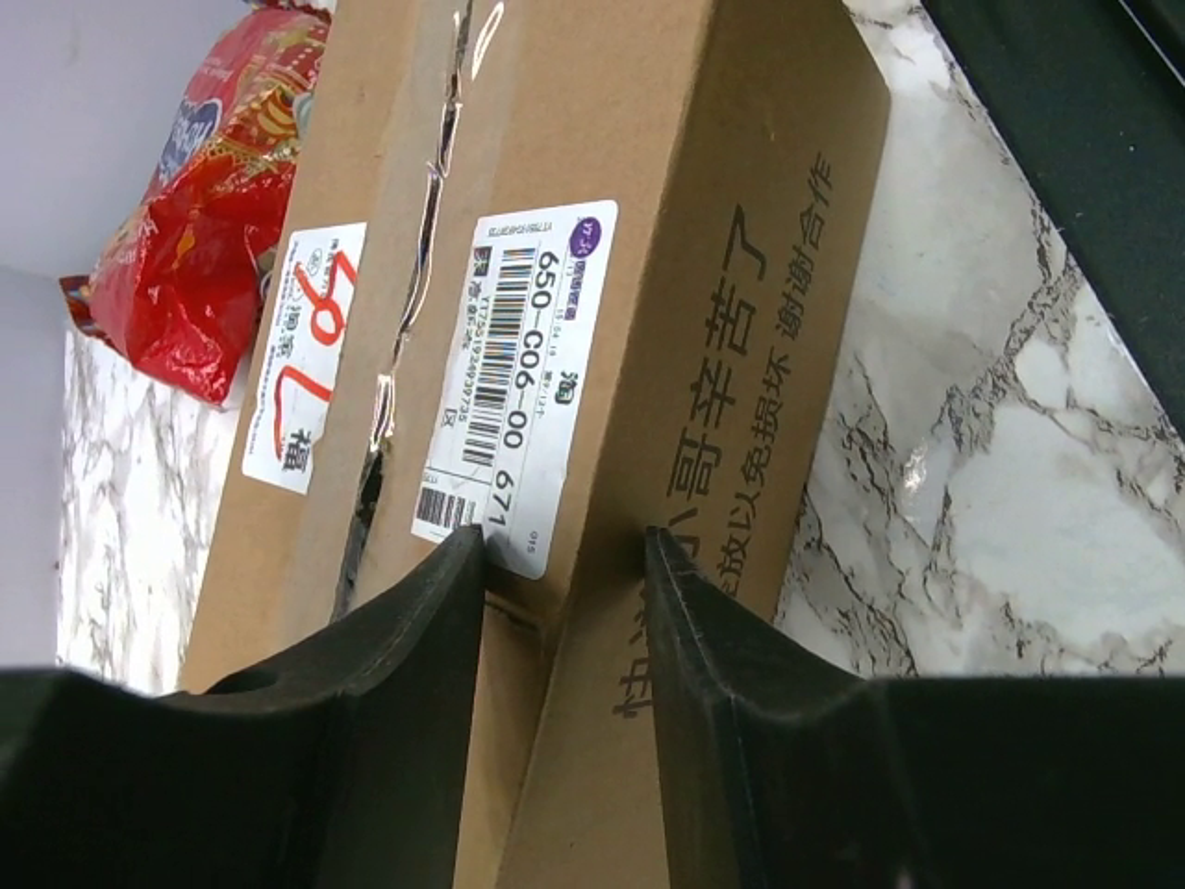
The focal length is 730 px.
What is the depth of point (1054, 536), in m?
0.167
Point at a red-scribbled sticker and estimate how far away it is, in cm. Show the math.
Pixel: (306, 354)
Opposite edges: (275, 484), (328, 229)
Span in the image = √((328 - 275)² + (484 - 229)²) = 260 px
Actual span ≈ 7.3 cm
Depth = focal length × actual span / span in the image = 730 × 7.3 / 260 = 20.5 cm
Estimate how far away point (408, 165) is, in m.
0.182
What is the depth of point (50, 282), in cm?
70.6
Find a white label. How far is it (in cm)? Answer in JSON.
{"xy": [521, 371], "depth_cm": 14.5}
